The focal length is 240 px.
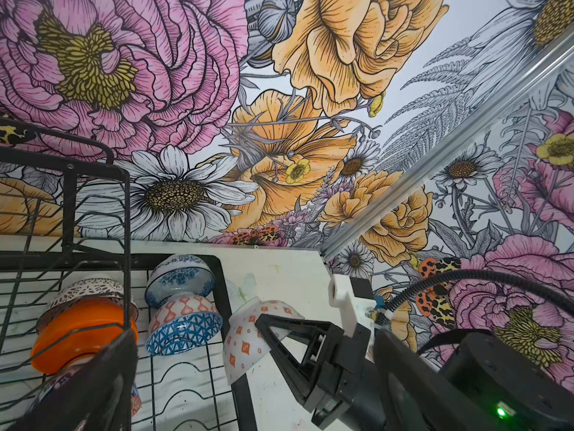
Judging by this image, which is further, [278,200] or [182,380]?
[278,200]

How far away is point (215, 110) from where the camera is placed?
0.348 m

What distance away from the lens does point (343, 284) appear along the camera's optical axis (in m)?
0.311

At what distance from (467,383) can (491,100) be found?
2.022 feet

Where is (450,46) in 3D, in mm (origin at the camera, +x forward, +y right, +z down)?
(442, 273, -268)

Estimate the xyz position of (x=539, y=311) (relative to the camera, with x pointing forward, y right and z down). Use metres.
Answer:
(0.534, 0.472, 0.170)

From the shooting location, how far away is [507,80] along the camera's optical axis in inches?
22.29

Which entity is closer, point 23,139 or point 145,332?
point 23,139

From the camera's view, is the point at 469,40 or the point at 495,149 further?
the point at 495,149

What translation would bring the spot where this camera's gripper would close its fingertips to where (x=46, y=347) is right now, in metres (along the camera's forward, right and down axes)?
(0.148, -0.256, 0.091)

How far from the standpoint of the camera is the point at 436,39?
419mm

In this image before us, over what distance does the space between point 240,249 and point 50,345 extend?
0.411 metres

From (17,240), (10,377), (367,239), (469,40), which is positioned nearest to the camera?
(10,377)

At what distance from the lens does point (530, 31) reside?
0.487 metres

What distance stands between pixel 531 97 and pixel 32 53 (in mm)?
848

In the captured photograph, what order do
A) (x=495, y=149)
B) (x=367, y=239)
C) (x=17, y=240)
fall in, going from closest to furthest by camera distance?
(x=17, y=240), (x=495, y=149), (x=367, y=239)

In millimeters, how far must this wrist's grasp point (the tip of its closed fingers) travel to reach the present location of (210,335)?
353

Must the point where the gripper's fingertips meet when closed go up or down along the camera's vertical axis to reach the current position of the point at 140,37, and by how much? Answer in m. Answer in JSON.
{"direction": "up", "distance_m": 0.236}

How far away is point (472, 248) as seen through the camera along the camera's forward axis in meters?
0.614

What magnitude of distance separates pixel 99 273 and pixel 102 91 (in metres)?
0.270

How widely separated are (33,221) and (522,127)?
3.137 feet

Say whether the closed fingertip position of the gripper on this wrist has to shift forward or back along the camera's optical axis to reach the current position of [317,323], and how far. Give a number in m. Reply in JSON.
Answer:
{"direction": "forward", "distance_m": 0.174}

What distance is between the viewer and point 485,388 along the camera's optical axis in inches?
6.89

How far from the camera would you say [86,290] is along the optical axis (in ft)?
0.898

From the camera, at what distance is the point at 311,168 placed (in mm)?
534

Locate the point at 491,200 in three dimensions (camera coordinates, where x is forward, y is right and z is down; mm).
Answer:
(597, 445, -32)

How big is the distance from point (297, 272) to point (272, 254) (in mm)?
86
